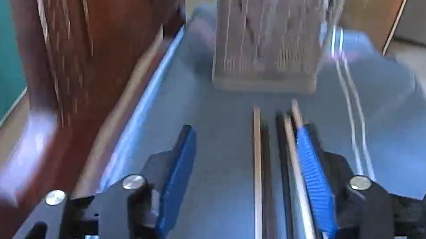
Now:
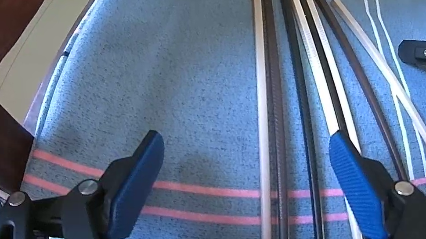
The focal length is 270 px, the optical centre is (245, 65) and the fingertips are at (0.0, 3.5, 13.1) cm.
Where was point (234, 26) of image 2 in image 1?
[237, 170]
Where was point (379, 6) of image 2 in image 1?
[364, 132]
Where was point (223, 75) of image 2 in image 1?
[228, 213]
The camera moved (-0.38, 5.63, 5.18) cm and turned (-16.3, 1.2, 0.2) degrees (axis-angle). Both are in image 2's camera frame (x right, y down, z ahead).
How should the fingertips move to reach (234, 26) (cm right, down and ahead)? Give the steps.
Match in image 1: (237, 170)
Lens distortion: too large to triangulate
Depth by eye ≈ 19.9 cm
Right of the camera = (x − centre x) × depth / focal length = (234 − 245) × 19.9 / 270 = -0.8 cm
Down from the camera = (y − centre y) × depth / focal length = (26 − 65) × 19.9 / 270 = -2.9 cm
From the fingertips = (right, down, depth) − fingertips = (-0.8, -2.9, 19.9) − (0.0, 3.5, 13.1) = (-0.8, -6.4, 6.8) cm
Between the fingers? no
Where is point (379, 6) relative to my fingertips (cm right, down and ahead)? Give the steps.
Match in image 1: (364, 132)
Lens distortion: too large to triangulate
Depth by eye ≈ 24.7 cm
Right of the camera ≈ 13.6 cm
Down from the camera ≈ -6.0 cm
From the fingertips = (right, down, depth) − fingertips = (13.6, -6.0, 24.7) − (0.0, 3.5, 13.1) = (13.6, -9.5, 11.6) cm
Between the fingers? no
